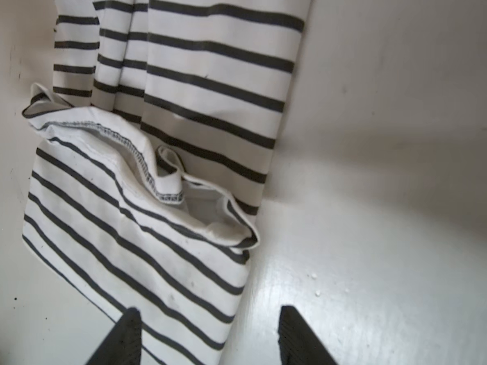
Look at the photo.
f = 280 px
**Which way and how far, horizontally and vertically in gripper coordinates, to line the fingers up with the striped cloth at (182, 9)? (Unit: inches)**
You'd move 0.5 in left and 3.6 in up.

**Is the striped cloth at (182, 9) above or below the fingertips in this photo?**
The striped cloth at (182, 9) appears above the fingertips in the photo.

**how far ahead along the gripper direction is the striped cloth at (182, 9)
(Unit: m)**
Roughly 0.126 m ahead of the tips.

